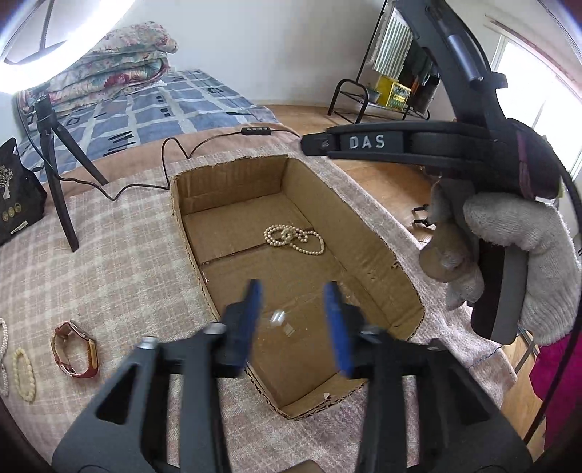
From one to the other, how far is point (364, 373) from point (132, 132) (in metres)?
0.616

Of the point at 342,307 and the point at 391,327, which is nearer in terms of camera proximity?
the point at 342,307

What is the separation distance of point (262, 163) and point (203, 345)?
0.829 ft

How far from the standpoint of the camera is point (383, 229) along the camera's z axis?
32.7 centimetres

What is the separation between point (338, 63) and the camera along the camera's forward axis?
5.138 ft

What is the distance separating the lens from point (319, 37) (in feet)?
4.198

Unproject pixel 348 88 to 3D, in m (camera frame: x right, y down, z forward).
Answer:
(0.495, -1.238, 1.645)

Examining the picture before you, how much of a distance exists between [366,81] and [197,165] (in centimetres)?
191.8

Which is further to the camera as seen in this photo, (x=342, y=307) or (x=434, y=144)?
(x=342, y=307)

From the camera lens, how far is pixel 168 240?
237 millimetres

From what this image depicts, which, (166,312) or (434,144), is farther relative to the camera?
(166,312)

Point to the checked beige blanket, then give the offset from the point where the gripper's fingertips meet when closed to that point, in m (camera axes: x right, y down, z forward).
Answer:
[120,255], offset (-0.199, -0.005, 0.073)

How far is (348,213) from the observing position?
9.87 inches

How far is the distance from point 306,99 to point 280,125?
1510 millimetres

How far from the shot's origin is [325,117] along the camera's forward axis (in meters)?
1.662

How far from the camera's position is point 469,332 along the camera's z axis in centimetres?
23.6

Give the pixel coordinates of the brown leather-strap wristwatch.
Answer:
(75,349)

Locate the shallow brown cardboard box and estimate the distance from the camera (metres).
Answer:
[367, 233], 0.236 metres

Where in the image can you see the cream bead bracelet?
(24, 375)

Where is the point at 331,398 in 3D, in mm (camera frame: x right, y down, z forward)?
(26, 112, 116)

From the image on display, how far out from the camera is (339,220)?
26.2 centimetres
